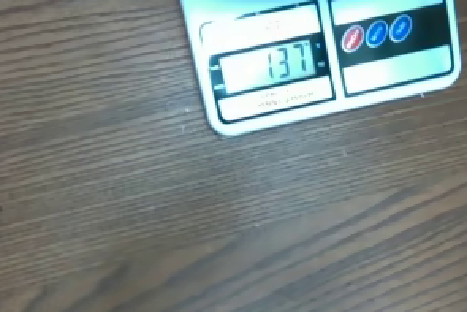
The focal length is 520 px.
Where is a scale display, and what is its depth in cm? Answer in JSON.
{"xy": [282, 64], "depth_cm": 29.2}
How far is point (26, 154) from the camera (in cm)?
29.9
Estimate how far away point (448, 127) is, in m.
0.322
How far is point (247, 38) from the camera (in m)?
0.287
